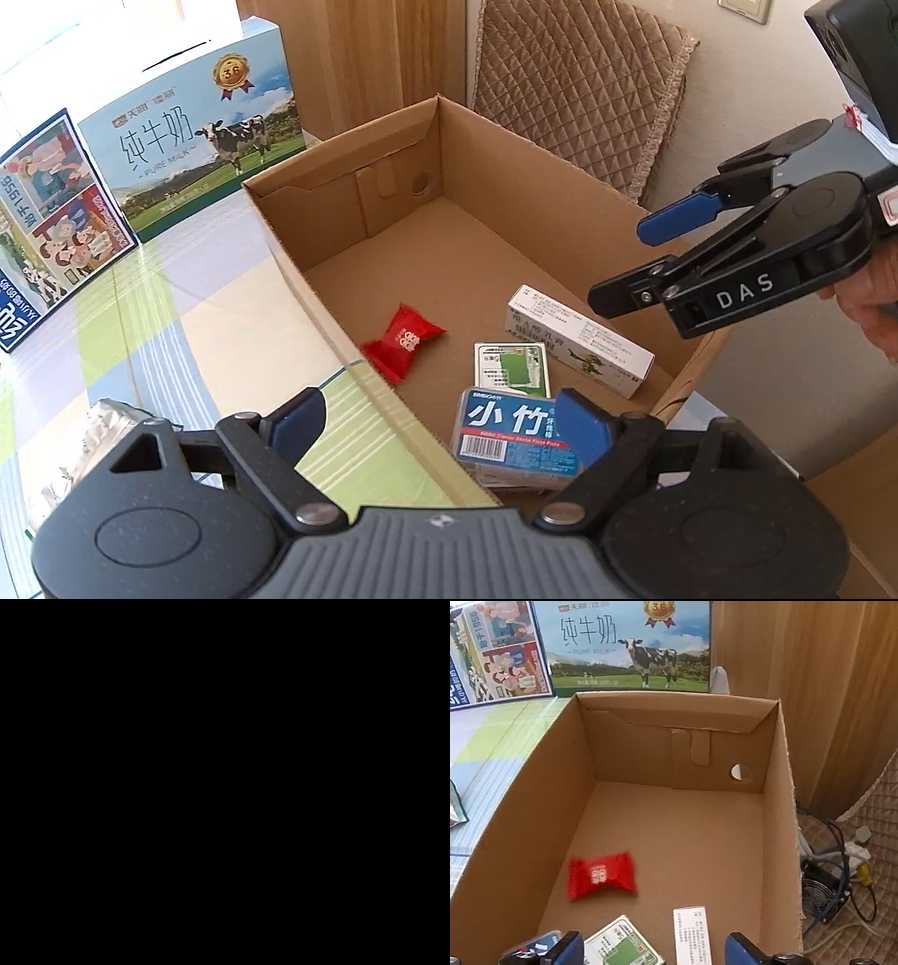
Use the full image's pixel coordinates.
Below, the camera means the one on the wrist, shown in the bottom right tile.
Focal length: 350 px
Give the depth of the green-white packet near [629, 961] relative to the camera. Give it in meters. 0.243
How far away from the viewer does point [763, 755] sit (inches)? 14.4
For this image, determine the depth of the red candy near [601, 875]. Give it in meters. 0.325
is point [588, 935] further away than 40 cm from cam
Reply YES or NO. NO.
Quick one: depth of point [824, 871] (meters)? 0.607
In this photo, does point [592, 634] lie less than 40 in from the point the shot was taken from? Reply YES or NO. YES.
